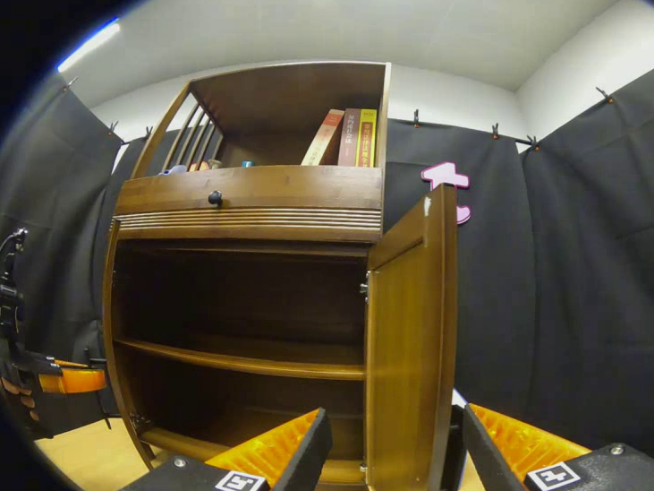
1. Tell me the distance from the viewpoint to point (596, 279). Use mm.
Maybe 489 mm.
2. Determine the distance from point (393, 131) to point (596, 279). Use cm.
The distance is about 82.5 cm.
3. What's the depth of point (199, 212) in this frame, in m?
Close to 0.403 m.
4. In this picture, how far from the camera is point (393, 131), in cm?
I'd say 90.9 cm.
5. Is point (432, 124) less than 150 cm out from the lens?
yes
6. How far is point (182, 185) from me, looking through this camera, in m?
Roughly 0.427 m.
